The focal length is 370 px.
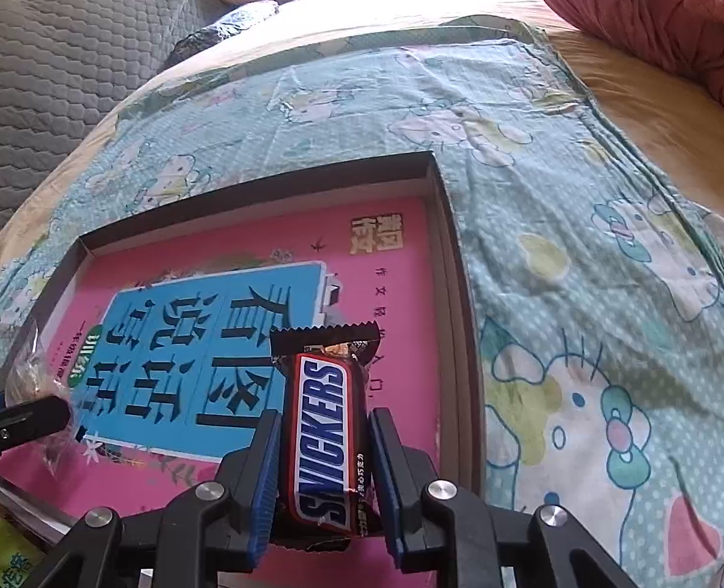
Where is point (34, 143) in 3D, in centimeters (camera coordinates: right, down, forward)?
(-67.9, -34.7, 51.6)

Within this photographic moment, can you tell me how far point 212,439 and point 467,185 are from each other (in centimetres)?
20.5

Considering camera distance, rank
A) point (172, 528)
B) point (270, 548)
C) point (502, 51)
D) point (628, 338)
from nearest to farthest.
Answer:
point (172, 528) → point (270, 548) → point (628, 338) → point (502, 51)

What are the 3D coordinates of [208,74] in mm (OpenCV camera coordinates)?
(-254, -389, 528)

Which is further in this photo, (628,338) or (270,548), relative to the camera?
(628,338)

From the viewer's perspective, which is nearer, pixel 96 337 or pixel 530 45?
pixel 96 337

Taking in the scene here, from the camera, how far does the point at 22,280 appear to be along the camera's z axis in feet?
0.961

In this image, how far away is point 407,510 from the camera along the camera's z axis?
7.0cm

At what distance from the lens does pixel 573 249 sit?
180 mm

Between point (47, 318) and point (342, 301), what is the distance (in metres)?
0.244

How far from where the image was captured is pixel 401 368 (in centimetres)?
15.3

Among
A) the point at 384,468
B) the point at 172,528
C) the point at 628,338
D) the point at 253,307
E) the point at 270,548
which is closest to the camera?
the point at 172,528

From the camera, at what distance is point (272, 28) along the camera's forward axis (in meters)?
0.791

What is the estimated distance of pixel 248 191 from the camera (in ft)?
0.761

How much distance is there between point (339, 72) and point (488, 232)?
337 millimetres

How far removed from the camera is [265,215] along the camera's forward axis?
9.50 inches

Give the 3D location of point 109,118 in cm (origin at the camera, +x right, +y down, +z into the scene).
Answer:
(-54.1, -40.6, 61.8)

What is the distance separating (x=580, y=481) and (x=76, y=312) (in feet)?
1.106

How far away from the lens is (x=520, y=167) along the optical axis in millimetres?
232

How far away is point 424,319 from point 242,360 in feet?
0.290

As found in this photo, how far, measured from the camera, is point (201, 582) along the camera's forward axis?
1.80 inches

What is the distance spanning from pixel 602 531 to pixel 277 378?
152 mm

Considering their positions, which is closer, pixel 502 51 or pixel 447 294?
pixel 447 294
